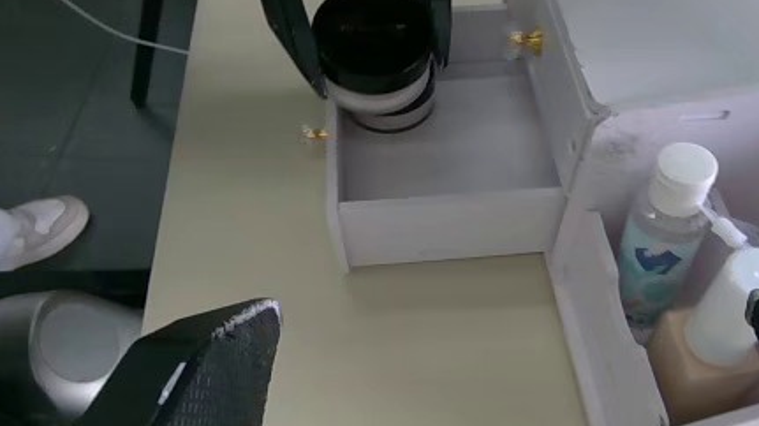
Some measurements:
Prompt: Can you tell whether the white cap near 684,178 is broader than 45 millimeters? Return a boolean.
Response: false

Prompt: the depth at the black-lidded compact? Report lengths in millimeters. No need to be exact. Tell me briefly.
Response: Somewhere near 334 millimeters.

